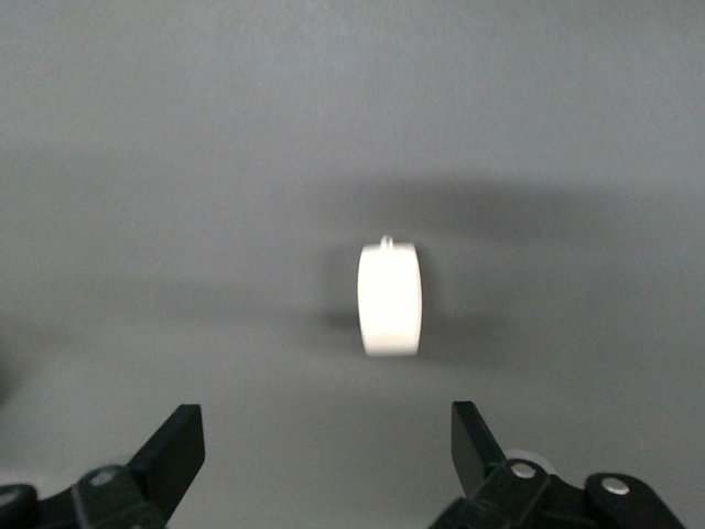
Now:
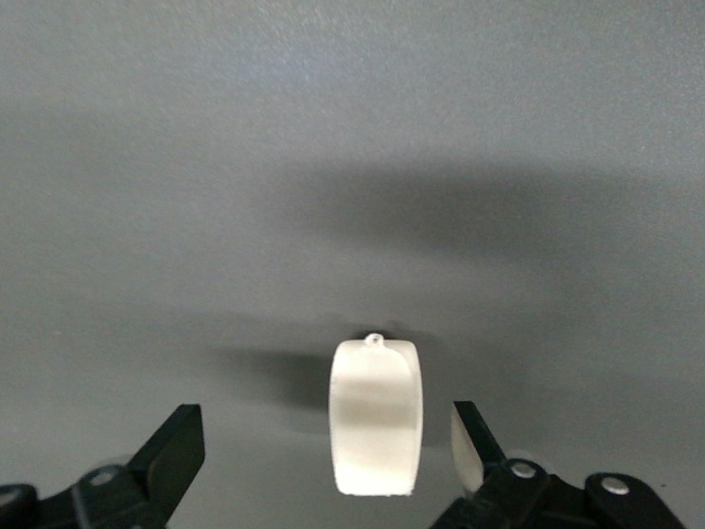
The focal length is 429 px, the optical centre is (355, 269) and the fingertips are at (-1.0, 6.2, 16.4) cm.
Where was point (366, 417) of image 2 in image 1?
[383, 302]
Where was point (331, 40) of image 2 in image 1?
[336, 44]
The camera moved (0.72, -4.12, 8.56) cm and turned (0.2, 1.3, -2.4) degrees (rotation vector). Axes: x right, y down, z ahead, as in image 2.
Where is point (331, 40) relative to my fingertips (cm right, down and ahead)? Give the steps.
In image 1: (336, 44)
Lens distortion: small
With the camera's turn undone = (336, 44) rotated by (-0.2, -1.3, 2.4) degrees = (336, 45)
Parallax in x = 336 - 331 = 5 px, too small to triangulate
Depth by eye ~ 14.9 cm
Right of the camera = (x - centre x) * depth / focal length = (331 - 355) * 14.9 / 429 = -0.8 cm
Down from the camera = (y - centre y) * depth / focal length = (40 - 269) * 14.9 / 429 = -8.0 cm
From the fingertips = (right, down, depth) - fingertips = (-0.8, -8.0, 14.9) - (-1.0, 6.2, 16.4) = (0.2, -14.2, -1.5) cm
If I closed now, would that point be between the fingertips? no
